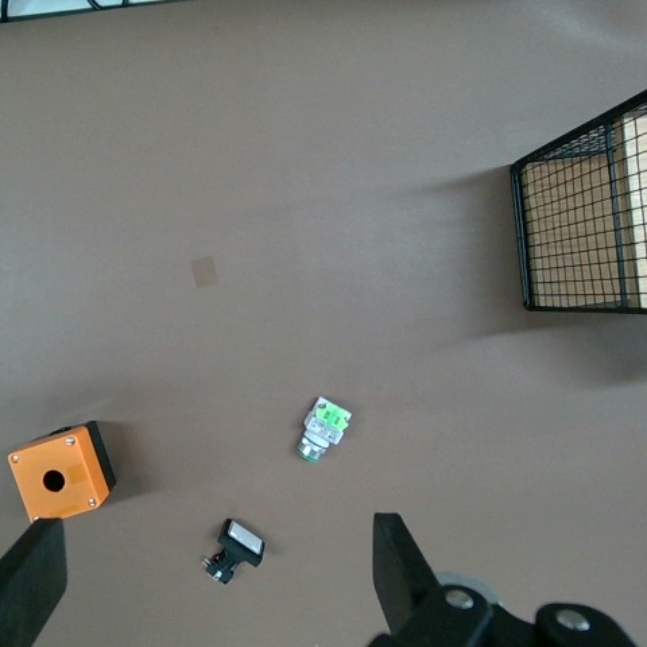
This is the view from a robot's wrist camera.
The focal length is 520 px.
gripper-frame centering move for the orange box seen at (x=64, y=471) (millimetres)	left: 176 / down: 106
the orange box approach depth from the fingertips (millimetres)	335
